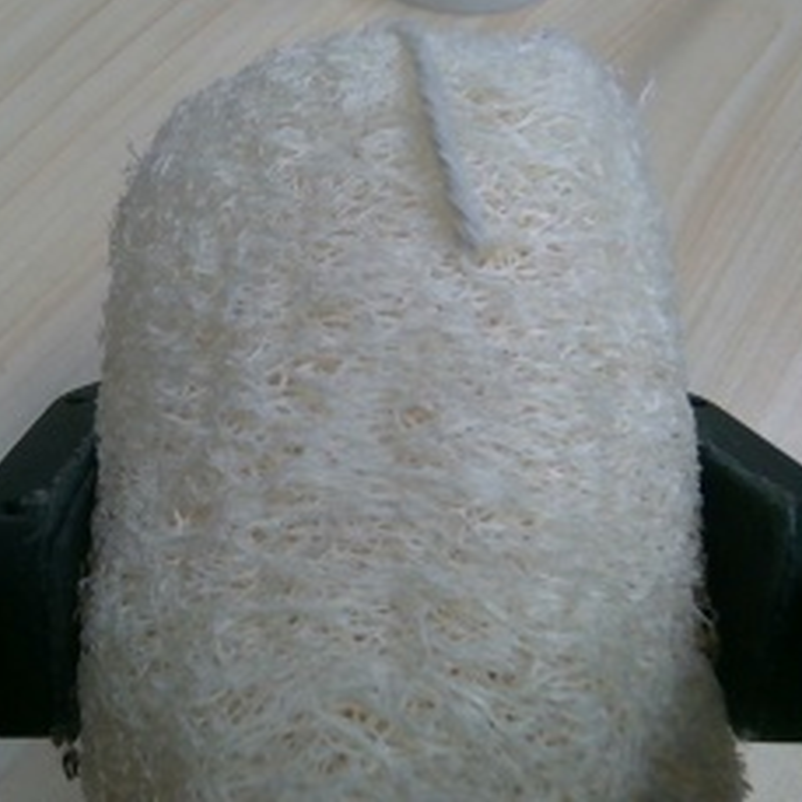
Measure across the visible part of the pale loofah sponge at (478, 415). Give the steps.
Real span ≈ 4.8 cm
Opposite edges: (99, 415), (688, 415)
Span in pixels = 688 − 99 = 589 px
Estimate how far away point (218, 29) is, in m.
0.193
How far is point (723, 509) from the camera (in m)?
0.074
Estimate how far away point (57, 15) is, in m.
0.194
